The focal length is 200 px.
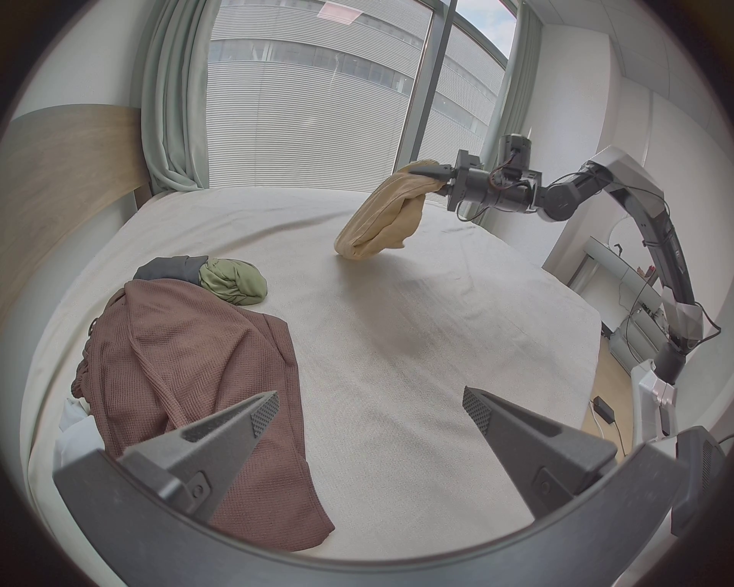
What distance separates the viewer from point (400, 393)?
24.4 cm

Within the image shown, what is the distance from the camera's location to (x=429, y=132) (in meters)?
1.180

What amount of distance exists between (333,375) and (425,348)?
0.158 m

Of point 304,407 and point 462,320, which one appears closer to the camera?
point 304,407

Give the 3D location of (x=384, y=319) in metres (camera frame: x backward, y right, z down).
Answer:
(-0.345, 0.031, 0.046)

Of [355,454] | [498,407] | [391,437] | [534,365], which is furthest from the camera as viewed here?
[534,365]

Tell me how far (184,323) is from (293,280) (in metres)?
0.209

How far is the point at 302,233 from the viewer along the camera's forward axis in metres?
0.533

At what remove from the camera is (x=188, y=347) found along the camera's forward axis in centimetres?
17.4

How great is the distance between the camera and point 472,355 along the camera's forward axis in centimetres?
31.9

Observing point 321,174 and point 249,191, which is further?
point 321,174

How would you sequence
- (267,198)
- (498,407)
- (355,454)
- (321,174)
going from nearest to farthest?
(498,407), (355,454), (267,198), (321,174)

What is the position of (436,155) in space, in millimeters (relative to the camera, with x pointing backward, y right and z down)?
(-1318, 546, -1093)

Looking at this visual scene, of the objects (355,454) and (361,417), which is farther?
(361,417)

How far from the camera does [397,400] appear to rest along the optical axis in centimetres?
23.5

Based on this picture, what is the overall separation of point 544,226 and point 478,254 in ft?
4.841

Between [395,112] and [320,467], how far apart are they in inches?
68.67

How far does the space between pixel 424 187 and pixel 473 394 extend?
297 millimetres

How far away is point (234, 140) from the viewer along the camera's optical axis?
79.7 cm

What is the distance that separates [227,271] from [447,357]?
392mm

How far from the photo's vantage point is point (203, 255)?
360mm

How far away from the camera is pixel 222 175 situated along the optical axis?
87.5cm

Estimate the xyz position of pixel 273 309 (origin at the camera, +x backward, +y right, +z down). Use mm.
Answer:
(-307, -153, 27)
